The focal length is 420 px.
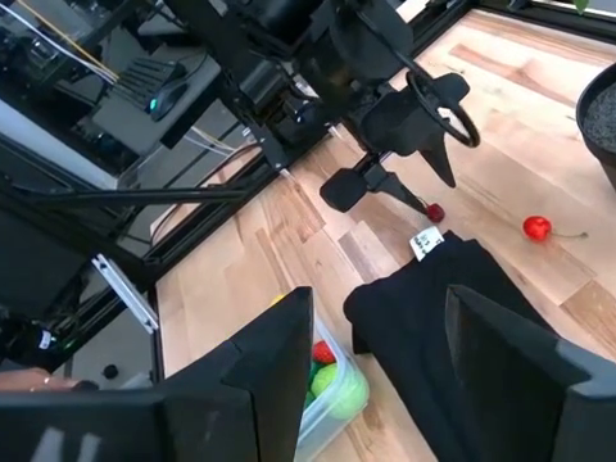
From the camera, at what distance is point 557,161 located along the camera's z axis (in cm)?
42.5

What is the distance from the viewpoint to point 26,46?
3289 millimetres

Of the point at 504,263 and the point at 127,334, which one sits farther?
the point at 127,334

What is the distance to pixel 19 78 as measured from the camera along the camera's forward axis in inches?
132.45

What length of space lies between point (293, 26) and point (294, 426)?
1.209 feet

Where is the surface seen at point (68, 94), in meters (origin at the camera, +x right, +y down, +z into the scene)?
(-1.942, -1.115, 3.559)

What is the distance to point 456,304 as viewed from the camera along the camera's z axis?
9.3 centimetres

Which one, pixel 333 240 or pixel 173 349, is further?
pixel 173 349

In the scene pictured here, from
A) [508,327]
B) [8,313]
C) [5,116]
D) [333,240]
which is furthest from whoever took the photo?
[5,116]

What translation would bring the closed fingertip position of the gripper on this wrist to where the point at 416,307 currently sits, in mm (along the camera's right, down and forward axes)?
(89, 58, 302)

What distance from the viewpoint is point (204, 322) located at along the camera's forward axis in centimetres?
62.5

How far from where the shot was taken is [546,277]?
0.366m

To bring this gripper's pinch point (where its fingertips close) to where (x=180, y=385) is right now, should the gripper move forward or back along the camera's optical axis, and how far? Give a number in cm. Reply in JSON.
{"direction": "back", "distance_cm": 4.8}

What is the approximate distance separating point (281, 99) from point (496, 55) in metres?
0.335

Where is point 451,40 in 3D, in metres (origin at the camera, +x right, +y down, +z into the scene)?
(0.235, -0.313, 0.661)

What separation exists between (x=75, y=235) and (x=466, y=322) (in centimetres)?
70.3

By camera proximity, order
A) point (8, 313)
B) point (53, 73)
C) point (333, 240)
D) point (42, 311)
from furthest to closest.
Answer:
1. point (53, 73)
2. point (42, 311)
3. point (8, 313)
4. point (333, 240)

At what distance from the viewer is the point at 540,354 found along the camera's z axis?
0.064 m

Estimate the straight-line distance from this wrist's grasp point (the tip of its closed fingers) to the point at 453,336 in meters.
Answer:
0.019

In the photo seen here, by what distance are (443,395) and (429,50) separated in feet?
1.840

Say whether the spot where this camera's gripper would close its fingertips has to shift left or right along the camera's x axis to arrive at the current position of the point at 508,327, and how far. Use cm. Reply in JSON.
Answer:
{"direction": "right", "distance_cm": 1.7}

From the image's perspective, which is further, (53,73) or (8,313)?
(53,73)

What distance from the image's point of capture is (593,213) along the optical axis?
1.215 feet

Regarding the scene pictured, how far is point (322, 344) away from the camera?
41.9 cm

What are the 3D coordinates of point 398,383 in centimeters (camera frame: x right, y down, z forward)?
(8.4, 14.1, 37.8)

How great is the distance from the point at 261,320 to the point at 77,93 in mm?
4116

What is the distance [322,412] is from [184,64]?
1.066 meters
